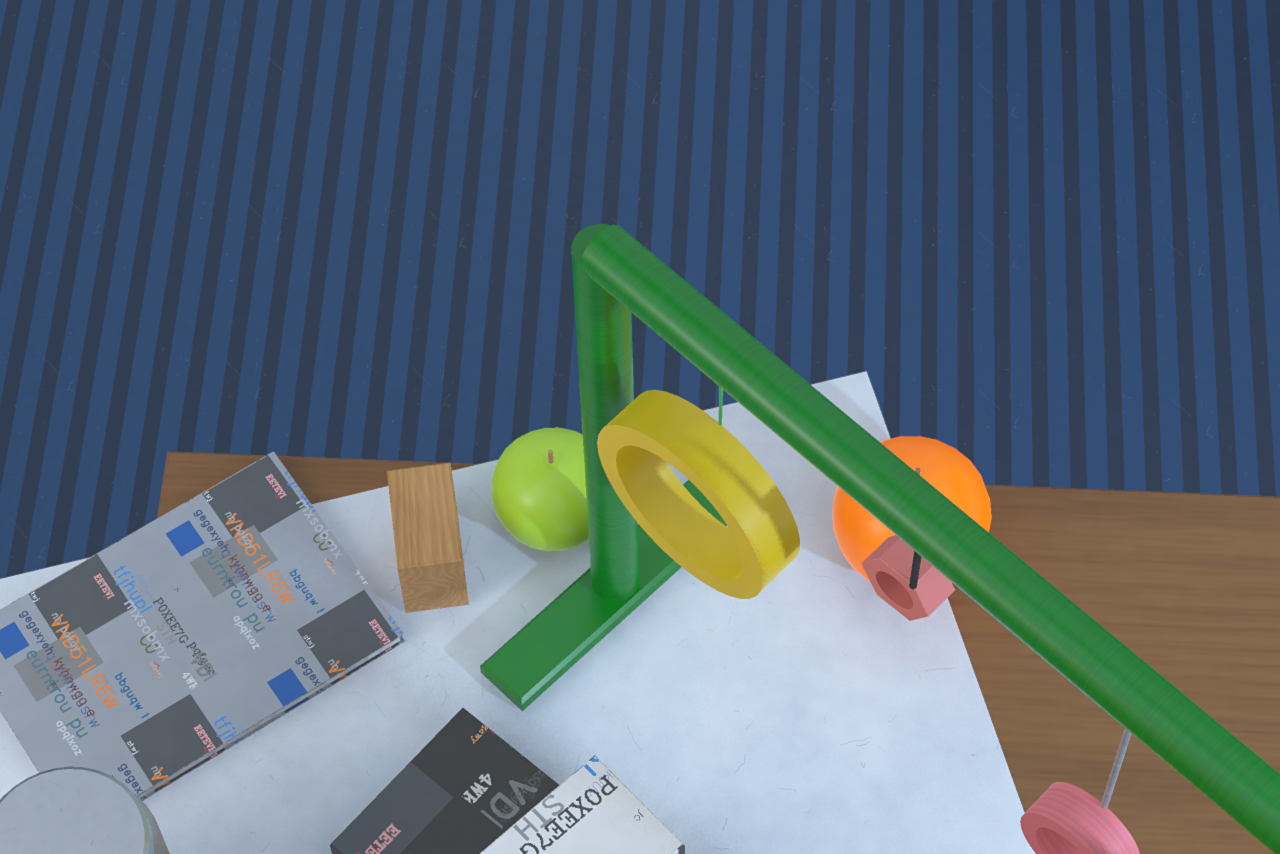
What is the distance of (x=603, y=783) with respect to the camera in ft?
4.31

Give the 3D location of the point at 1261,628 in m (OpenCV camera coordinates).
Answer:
(0.312, 0.101, 1.485)

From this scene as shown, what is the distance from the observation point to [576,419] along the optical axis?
96.02 inches

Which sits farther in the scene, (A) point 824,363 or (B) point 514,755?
(A) point 824,363

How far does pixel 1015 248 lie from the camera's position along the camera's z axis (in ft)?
8.26

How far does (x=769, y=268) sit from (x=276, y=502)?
3.445 ft

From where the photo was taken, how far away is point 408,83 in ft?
8.56

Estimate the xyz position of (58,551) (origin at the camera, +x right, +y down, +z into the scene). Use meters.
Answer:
(-0.469, 0.100, 2.384)

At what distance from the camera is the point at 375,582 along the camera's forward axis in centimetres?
150.4

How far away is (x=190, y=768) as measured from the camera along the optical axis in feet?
4.77

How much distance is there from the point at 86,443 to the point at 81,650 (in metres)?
0.98

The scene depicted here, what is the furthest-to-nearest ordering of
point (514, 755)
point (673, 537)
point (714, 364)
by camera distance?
point (514, 755) > point (673, 537) > point (714, 364)

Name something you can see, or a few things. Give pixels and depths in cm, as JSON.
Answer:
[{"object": "nut", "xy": [896, 580], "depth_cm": 124.0}, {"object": "block", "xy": [427, 537], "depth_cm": 145.9}]

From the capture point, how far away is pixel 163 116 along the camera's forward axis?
259.6 cm

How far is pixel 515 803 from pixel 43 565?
1055mm

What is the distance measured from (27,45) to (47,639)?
126.4cm

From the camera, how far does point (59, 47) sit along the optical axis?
2635 millimetres

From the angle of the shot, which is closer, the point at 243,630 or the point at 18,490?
the point at 243,630
